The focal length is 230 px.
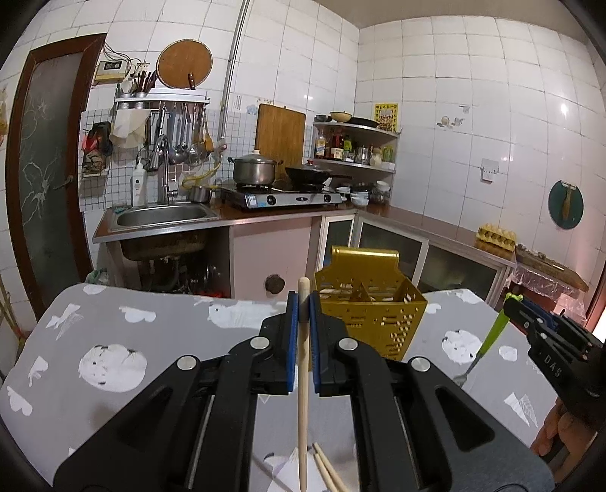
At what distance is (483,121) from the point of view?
1.194m

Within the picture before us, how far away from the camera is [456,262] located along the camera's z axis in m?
1.136

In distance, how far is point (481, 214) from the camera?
1.372 meters

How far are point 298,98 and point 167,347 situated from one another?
1901mm

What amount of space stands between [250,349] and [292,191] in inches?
51.94

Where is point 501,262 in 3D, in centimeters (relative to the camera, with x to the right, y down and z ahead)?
(102.2, 11.0, 88.0)

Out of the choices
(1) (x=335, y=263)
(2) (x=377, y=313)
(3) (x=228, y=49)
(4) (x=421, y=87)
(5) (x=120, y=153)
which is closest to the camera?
(2) (x=377, y=313)

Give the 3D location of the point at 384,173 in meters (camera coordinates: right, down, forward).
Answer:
(0.738, -0.618, 1.976)

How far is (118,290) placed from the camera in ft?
1.231

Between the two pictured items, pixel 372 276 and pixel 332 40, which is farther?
pixel 332 40

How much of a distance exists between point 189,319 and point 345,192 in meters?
1.806

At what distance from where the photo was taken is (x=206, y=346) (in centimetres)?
31.2

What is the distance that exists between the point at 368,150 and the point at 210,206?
134.0 centimetres

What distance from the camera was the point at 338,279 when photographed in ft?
1.109

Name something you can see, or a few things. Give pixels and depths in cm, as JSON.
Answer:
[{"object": "yellow caddy", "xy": [369, 317], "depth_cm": 27.3}, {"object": "chopstick", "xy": [303, 364], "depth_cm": 10.9}]

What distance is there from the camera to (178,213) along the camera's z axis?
1046mm

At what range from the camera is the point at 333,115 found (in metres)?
1.692

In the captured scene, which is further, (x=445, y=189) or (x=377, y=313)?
(x=445, y=189)
